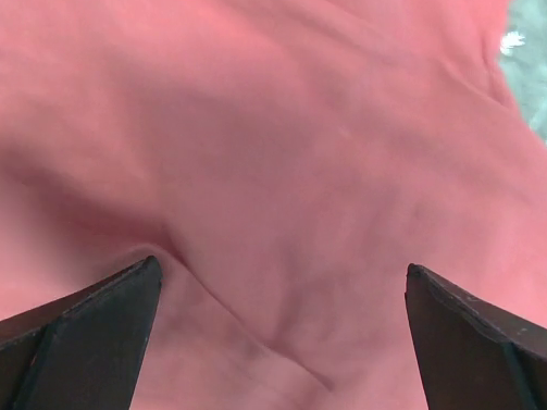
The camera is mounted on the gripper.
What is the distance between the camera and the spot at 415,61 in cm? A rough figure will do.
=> Around 18 centimetres.
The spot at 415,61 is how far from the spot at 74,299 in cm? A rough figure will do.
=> It's about 15 centimetres.
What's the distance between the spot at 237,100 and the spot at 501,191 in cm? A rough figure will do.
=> I'd say 14 centimetres.
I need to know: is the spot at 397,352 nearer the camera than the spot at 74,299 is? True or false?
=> False
